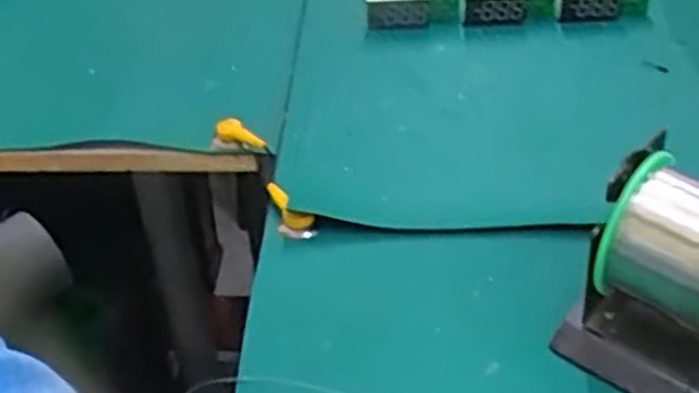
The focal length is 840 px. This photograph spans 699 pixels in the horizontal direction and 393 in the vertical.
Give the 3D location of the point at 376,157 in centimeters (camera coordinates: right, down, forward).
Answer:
(2.0, -2.8, 59.6)

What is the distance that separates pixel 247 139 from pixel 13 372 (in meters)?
0.233

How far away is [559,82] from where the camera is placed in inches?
21.75

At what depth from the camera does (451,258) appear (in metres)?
0.422

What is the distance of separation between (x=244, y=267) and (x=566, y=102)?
89.5cm

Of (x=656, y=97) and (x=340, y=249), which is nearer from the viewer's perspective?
(x=340, y=249)

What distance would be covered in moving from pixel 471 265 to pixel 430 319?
0.040 meters

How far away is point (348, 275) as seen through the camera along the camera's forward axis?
42.0 centimetres

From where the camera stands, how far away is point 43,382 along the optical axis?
335 millimetres

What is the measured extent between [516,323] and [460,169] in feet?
0.641

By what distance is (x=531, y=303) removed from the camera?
1.272ft

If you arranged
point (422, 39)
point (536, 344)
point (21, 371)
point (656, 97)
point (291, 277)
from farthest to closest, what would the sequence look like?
1. point (422, 39)
2. point (656, 97)
3. point (291, 277)
4. point (536, 344)
5. point (21, 371)

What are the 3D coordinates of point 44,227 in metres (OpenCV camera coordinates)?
(-0.395, 0.040, 1.136)

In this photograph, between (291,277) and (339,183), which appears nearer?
(291,277)

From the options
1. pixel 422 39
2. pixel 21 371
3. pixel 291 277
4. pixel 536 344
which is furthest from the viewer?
pixel 422 39

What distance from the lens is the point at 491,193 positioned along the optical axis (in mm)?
554

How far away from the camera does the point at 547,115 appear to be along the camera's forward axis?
0.548 m

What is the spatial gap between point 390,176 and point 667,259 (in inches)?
10.70

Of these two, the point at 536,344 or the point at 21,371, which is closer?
the point at 21,371

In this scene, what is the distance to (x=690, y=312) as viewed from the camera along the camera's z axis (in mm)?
336

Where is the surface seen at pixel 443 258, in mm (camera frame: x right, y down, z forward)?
(48, 32, 422)

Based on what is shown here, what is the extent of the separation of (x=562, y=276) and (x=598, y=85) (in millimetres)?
194

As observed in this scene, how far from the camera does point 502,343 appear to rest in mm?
379
